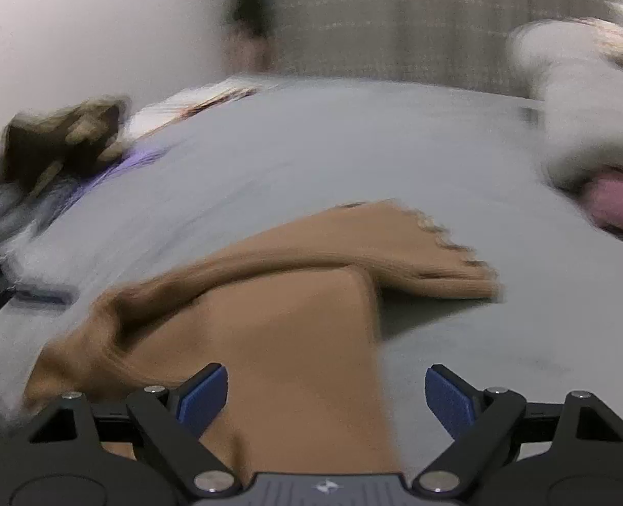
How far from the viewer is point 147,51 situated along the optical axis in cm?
192.2

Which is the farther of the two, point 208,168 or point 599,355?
point 208,168

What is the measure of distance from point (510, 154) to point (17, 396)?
812 mm

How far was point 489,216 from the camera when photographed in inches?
17.36

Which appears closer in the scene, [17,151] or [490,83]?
[17,151]

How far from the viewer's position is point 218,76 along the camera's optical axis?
247.7 centimetres

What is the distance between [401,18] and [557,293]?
2.359 metres

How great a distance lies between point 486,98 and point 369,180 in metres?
0.878

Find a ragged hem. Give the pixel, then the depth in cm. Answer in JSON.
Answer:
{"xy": [440, 257], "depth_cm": 31.7}

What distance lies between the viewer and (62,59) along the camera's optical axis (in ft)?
4.880

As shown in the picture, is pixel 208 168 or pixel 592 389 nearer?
pixel 592 389

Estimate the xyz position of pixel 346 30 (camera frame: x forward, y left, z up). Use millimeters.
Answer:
(2286, -216, 1523)

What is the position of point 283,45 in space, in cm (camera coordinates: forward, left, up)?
(253.9, 22.3, 153.5)

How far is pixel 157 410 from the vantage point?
0.078 meters

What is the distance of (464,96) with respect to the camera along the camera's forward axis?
1155 millimetres

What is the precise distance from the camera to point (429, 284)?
0.295 meters

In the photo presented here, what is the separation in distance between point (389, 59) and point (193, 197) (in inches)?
86.24

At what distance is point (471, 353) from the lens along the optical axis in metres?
0.263
